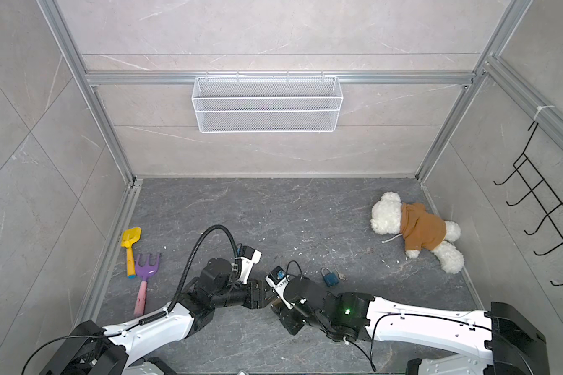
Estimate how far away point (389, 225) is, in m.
1.009
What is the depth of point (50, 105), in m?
0.811
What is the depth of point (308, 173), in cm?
127.2
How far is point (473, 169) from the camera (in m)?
1.003
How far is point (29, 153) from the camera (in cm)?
73.2
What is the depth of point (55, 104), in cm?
82.9
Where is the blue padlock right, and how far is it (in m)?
(331, 279), 0.945 m
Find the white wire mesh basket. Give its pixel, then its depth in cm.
(318, 111), 101.3 cm
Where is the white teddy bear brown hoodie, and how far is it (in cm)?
(420, 229), 97.8 cm
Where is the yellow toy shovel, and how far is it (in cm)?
(131, 236), 103.3 cm
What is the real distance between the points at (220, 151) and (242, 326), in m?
0.638
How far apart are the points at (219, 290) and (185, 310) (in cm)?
9.5
